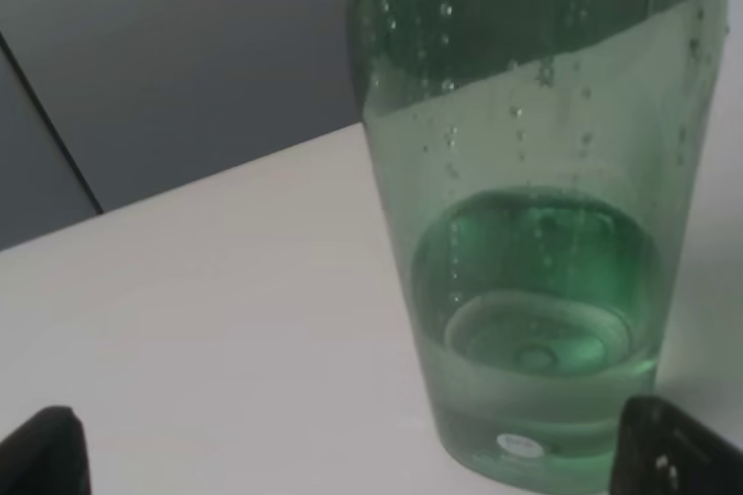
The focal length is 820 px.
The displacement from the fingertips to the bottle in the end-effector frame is 1.3 inches to the right, 2.3 inches up and 1.1 inches forward.
